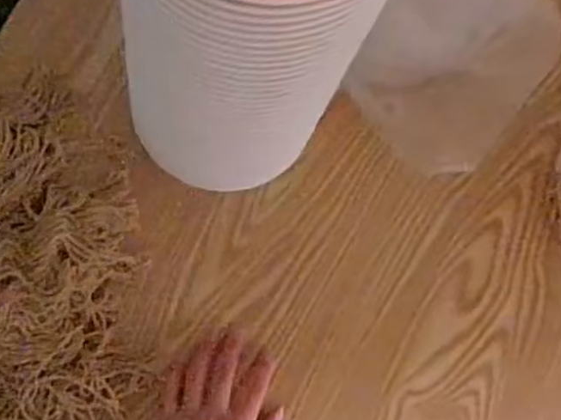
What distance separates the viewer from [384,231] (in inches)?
24.07

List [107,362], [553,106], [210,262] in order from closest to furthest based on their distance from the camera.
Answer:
1. [107,362]
2. [210,262]
3. [553,106]

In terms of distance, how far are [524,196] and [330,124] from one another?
6.83 inches

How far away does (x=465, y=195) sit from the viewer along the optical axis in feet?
2.046

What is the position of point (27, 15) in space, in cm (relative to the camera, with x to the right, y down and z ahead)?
(-22.3, -17.2, 58.8)

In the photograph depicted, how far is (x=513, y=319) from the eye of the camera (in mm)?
610

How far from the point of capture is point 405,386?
0.579 metres

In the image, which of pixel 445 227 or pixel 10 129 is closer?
pixel 10 129

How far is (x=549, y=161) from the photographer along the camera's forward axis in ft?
2.114

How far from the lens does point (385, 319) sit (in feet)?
1.942

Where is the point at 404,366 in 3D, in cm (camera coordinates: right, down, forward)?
(10.0, 13.1, 58.3)

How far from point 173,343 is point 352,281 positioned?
162 millimetres

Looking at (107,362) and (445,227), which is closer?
(107,362)

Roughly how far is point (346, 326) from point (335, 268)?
0.051 metres

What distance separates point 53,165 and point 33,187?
28 millimetres

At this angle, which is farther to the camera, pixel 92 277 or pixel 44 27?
pixel 44 27

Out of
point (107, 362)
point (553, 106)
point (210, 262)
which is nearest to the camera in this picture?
point (107, 362)

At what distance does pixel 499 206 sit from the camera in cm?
62.8

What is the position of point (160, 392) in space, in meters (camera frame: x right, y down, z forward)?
(-0.096, 0.148, 0.530)

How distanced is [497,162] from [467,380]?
18.6cm

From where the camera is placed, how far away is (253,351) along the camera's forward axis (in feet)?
1.821

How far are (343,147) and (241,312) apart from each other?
0.555ft

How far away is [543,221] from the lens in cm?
63.4
